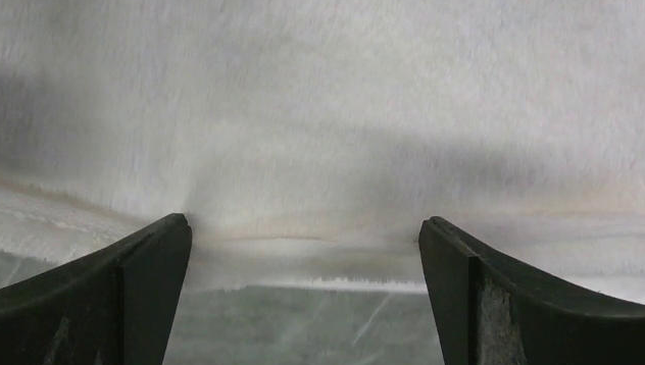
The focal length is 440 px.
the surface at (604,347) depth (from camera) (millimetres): 52
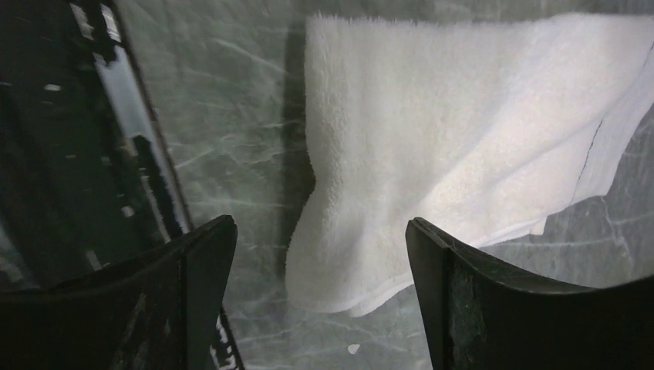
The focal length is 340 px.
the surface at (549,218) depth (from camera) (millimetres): 303
